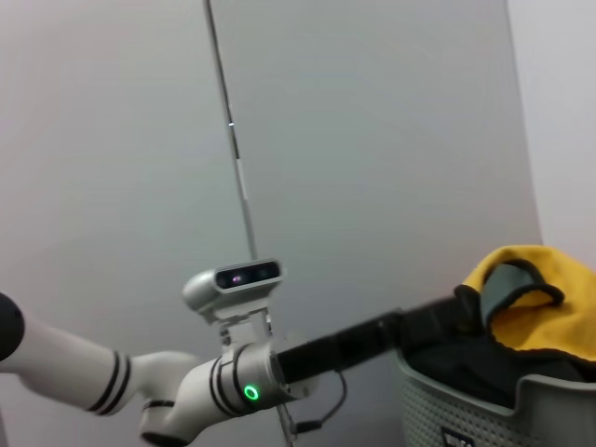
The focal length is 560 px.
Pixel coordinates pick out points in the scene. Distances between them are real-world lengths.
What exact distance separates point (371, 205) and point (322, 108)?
0.478 ft

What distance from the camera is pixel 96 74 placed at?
28.80 inches

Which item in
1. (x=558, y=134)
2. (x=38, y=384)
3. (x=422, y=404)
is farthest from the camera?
(x=558, y=134)

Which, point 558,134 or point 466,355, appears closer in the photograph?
point 466,355

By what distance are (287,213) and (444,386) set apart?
0.320 m

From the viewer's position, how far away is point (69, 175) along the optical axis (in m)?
0.731

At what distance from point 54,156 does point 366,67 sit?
424mm

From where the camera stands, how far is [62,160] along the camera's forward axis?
0.731 metres

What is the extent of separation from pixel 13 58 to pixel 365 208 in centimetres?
49.3

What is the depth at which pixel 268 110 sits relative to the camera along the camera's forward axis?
2.459 feet

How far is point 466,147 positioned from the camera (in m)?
0.780

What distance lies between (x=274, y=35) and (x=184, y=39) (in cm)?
11.6

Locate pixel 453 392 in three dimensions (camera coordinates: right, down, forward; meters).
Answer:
(0.135, 0.149, 0.510)

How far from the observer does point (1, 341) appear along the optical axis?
43.8 cm

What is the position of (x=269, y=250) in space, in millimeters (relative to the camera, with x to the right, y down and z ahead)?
(-46, 33, 750)

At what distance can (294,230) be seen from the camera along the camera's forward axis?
75.3 cm

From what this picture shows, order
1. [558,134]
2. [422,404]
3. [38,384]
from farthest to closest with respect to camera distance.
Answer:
[558,134], [422,404], [38,384]

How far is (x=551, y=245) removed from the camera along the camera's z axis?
77.8 centimetres

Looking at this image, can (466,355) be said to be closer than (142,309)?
Yes

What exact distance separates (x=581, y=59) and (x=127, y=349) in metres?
0.667

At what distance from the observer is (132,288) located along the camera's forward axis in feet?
2.418

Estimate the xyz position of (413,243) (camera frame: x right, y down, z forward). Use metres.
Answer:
(0.149, 0.024, 0.770)

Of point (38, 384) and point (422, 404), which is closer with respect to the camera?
point (38, 384)
